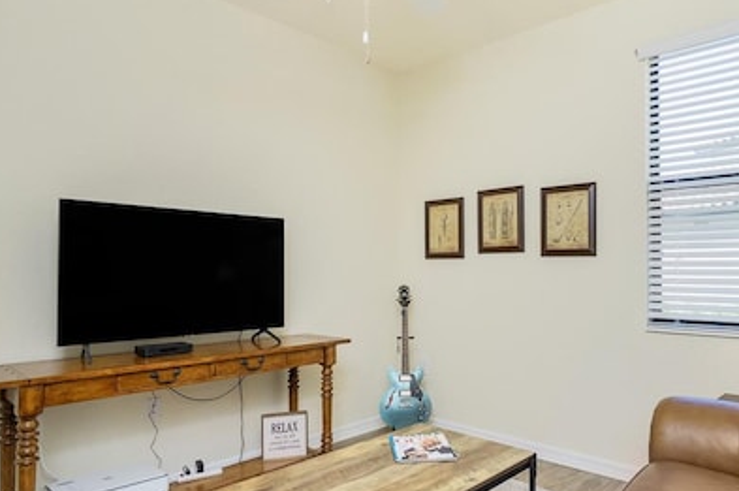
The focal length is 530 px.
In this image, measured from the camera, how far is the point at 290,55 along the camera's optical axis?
3.60 metres

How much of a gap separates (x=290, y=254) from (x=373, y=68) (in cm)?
160

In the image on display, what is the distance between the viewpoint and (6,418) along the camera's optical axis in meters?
2.39

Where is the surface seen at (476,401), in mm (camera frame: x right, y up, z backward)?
(759, -1090, -3591)

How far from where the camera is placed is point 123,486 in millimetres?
2460

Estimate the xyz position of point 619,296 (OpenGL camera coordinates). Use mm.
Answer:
(1431, -291, -2878)

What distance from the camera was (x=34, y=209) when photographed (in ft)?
8.64

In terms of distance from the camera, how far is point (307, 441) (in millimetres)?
3243

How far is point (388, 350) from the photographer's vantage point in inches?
160

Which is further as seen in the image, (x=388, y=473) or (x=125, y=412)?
(x=125, y=412)

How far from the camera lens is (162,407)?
2.98 metres

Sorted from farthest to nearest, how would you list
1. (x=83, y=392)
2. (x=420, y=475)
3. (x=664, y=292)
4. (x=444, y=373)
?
(x=444, y=373)
(x=664, y=292)
(x=83, y=392)
(x=420, y=475)

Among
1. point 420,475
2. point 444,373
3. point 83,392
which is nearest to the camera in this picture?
point 420,475

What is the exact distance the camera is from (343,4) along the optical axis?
325 centimetres

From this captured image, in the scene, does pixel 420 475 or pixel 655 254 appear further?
pixel 655 254

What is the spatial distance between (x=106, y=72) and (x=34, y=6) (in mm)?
371

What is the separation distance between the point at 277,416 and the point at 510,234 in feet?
6.07

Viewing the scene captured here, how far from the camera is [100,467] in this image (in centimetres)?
274

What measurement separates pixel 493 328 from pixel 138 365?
2.16 m

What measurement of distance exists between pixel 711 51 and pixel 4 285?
11.8ft

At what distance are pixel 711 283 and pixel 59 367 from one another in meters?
3.11

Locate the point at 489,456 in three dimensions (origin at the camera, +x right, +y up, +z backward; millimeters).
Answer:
(480, -831, -2016)

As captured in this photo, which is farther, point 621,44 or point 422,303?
point 422,303
